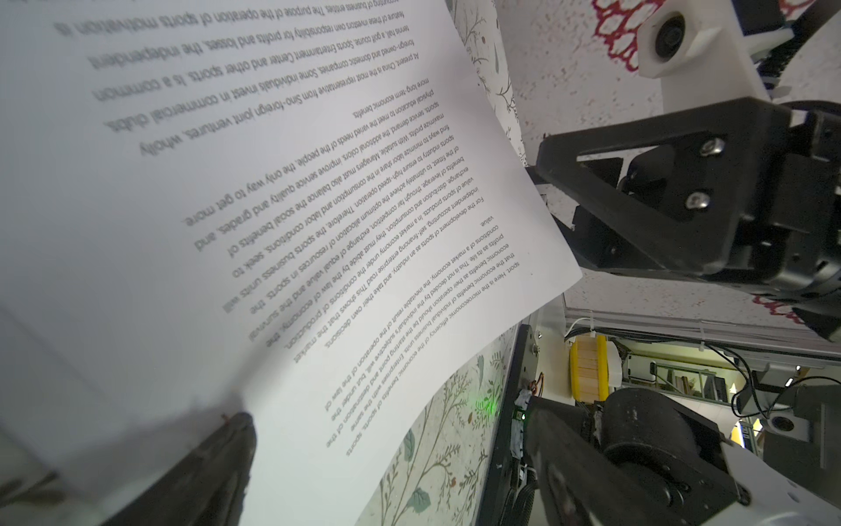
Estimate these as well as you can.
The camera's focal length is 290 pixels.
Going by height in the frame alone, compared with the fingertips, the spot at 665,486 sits lower.
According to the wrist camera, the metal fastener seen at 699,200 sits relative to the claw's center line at 2.2 in up.
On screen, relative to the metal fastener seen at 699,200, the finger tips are lower.
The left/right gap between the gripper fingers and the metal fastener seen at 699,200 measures 5.0 in to the right.
